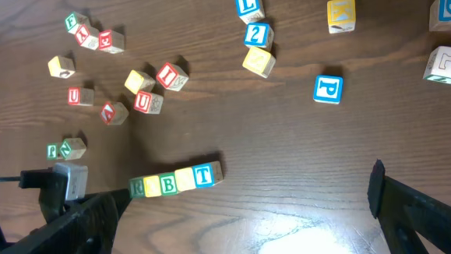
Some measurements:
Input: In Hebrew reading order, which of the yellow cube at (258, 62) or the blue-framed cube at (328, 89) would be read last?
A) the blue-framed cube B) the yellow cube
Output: B
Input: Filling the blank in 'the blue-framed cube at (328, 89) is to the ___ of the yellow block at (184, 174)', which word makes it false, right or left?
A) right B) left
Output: B
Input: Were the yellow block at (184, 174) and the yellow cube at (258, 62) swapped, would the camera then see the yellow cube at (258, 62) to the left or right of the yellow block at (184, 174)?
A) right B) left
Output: B
